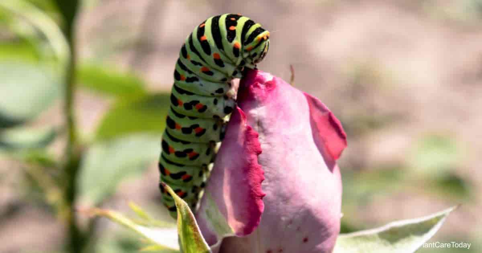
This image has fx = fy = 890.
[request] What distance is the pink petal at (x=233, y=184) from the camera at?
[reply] Depth: 0.145 m.
